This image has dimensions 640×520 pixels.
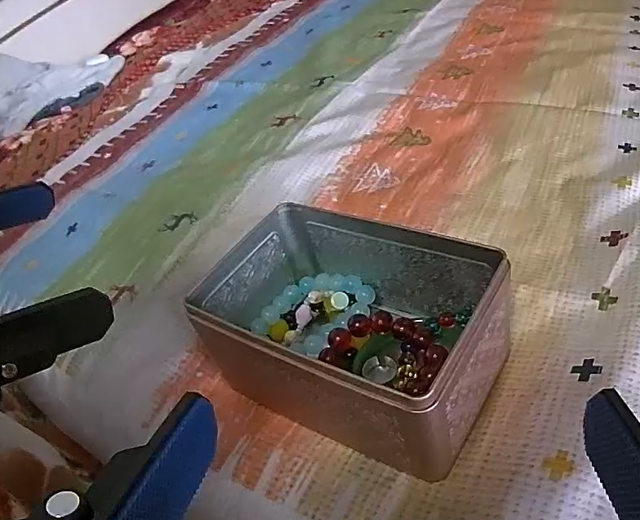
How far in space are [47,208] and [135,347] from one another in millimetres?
142

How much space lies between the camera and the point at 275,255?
0.299 meters

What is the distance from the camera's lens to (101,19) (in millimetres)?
963

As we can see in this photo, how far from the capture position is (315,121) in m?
0.489

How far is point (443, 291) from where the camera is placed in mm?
257

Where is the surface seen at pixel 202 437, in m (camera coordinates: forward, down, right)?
(0.108, 0.040, -0.028)

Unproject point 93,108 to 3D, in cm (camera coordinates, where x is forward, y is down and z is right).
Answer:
(71.2, -23.4, -36.5)

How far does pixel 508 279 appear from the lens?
0.219m

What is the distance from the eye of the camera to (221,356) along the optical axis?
257 mm

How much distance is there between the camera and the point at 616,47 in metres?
0.473

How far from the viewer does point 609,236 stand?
0.954 feet

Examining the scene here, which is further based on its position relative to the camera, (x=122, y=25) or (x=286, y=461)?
(x=122, y=25)

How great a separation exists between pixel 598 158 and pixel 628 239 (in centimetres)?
9.6

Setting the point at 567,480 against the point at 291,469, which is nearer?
the point at 567,480

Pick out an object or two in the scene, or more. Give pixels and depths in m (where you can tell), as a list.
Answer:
- open silver metal tin (246, 273): 0.283 m
- dark red bead bracelet (377, 342)
- white headboard (26, 3): 0.841 m
- light blue bead bracelet (320, 297)

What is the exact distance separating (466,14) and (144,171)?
47.6 centimetres

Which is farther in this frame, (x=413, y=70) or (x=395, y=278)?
(x=413, y=70)
